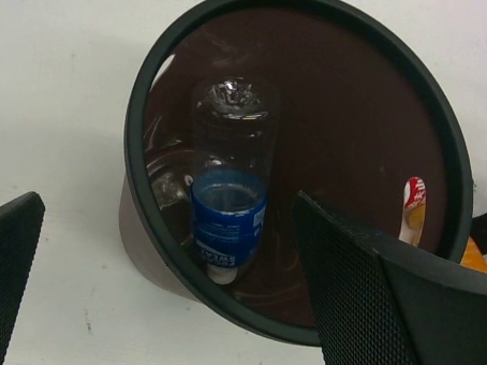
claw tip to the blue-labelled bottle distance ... 6.5 inches
